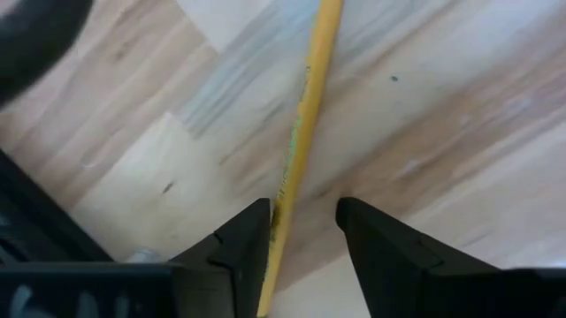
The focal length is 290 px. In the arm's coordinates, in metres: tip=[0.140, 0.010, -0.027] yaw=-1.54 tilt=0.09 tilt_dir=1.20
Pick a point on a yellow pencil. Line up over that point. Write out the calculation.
Yellow pencil: pixel (309, 88)
Where the gripper would land: (311, 212)
Error right in the image: about -0.002 m
Error up in the image: about 0.047 m
Image right, in the arm's axes = (cos(yaw), sin(yaw)) = (cos(-1.54), sin(-1.54)) = (0.031, -1.000)
Image up, in the arm's axes = (-sin(yaw), cos(yaw)) = (1.000, 0.031)
Move = error right * image right + error up * image up = -0.002 * (0.031, -1.000) + 0.047 * (1.000, 0.031) = (0.047, 0.003) m
Target = tip + move = (0.140, 0.010) + (0.047, 0.003) = (0.187, 0.013) m
Distance to move = sqrt(0.047^2 + 0.003^2) = 0.047 m
Lined up before moving (within 0.02 m)? 0.047 >= 0.02, so no
